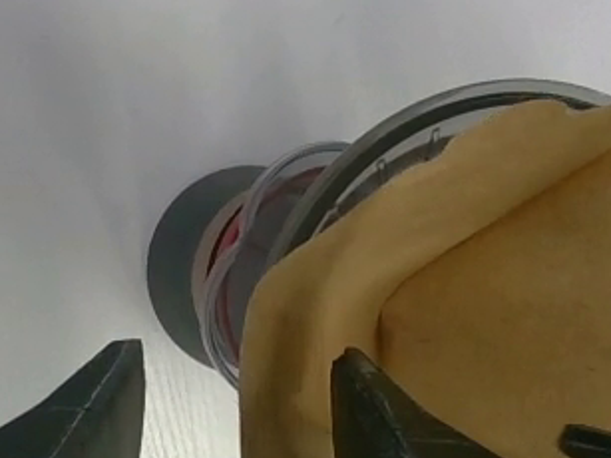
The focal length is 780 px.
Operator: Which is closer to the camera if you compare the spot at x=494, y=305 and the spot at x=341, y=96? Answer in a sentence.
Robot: The spot at x=494, y=305 is in front.
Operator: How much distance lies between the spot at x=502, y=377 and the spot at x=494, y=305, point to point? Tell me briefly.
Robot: Looks like 1.5 cm.
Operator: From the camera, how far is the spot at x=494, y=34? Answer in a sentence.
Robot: I'd say 37.7 cm.
